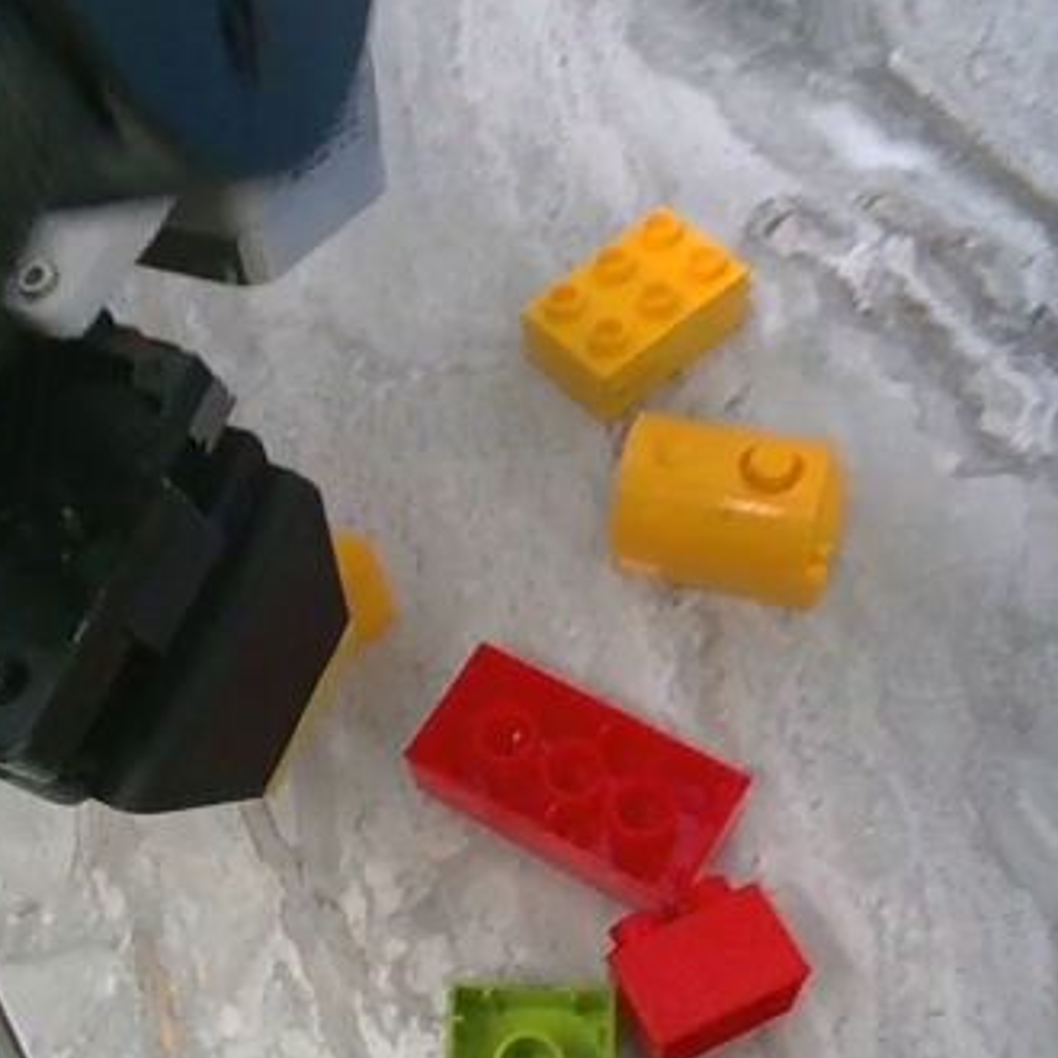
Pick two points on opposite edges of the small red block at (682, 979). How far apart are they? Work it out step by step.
Actual size ≈ 3.2 cm
Endpoints: (623, 1006), (787, 932)
Size in the image = √((787 − 623)² + (1006 − 932)²) = 180 px
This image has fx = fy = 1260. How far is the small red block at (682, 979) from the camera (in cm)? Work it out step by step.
Distance from the camera = focal length × actual size ÷ size in the image = 1260 × 3.2 ÷ 180 = 22.4 cm
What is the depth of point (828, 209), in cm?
33.3
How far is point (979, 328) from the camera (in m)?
0.308
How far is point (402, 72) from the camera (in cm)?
38.8
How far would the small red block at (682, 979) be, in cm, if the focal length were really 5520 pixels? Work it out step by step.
Distance from the camera = focal length × actual size ÷ size in the image = 5520 × 3.2 ÷ 180 = 98.1 cm
